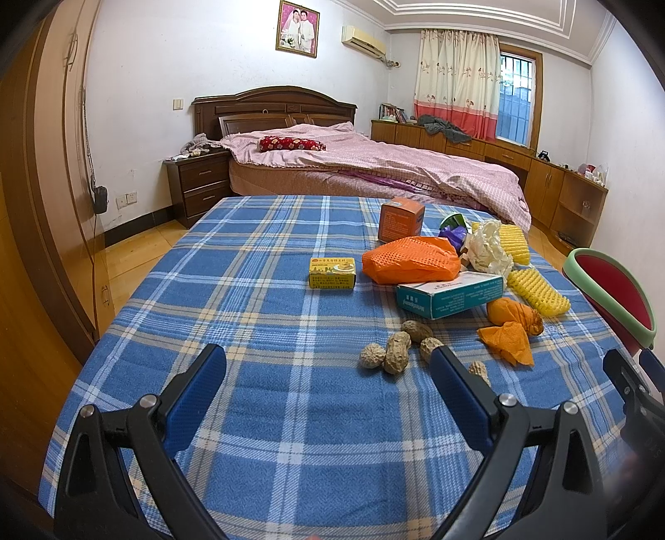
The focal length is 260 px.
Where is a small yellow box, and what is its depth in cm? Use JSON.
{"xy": [331, 272], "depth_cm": 22.4}
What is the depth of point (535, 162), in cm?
200.7
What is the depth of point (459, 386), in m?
0.079
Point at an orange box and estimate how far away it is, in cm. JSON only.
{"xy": [401, 220], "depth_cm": 28.7}
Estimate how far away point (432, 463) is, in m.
0.101
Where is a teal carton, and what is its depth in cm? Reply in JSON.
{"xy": [449, 293], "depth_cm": 17.2}
